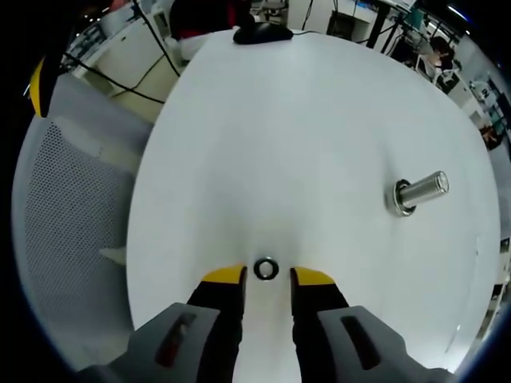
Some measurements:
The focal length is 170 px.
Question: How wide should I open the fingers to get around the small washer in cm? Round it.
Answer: 2 centimeters

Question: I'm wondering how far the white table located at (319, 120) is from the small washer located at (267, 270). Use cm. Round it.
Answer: 15 centimeters

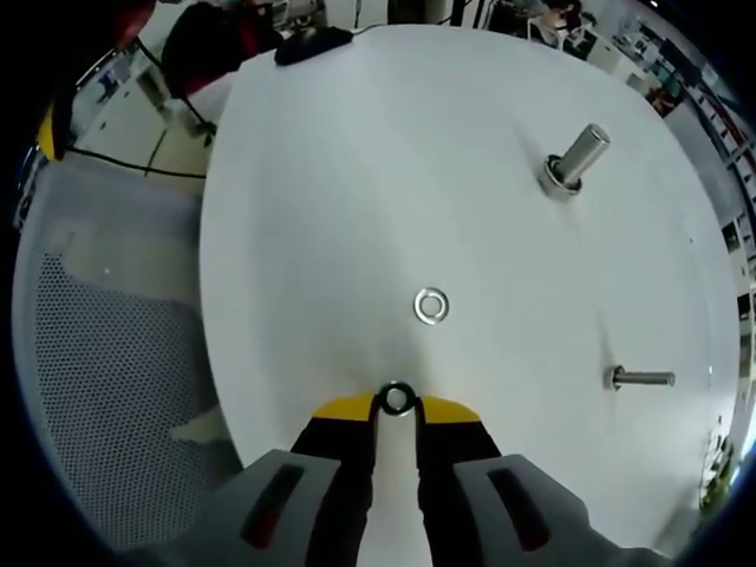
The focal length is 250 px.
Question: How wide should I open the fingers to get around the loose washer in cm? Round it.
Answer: 2 centimeters

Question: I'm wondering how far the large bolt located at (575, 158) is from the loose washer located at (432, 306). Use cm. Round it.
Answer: 14 centimeters

